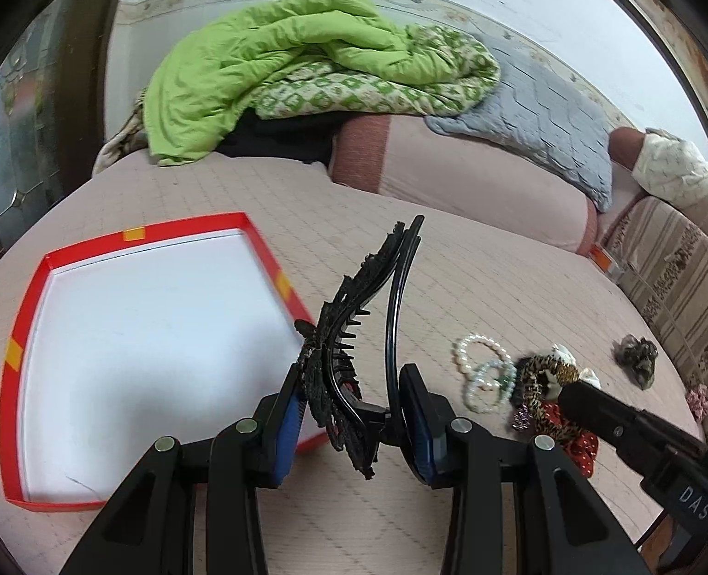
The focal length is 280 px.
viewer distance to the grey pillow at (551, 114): 51.3cm
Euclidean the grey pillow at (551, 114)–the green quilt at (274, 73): 69.7cm
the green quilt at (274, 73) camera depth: 47.6cm
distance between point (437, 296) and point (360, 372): 14.7cm
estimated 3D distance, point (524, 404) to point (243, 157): 60.3cm
